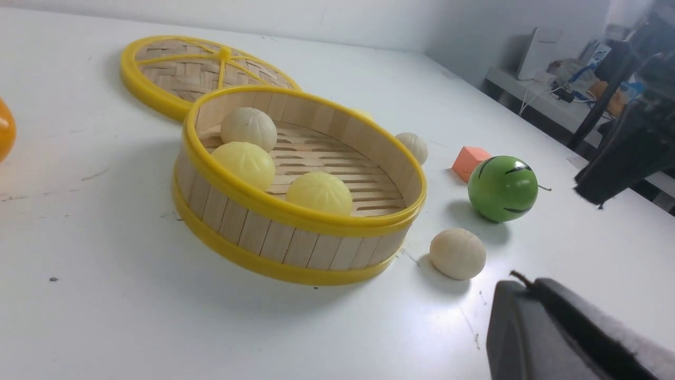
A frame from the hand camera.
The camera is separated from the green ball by 52 cm.
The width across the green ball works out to 8 cm.
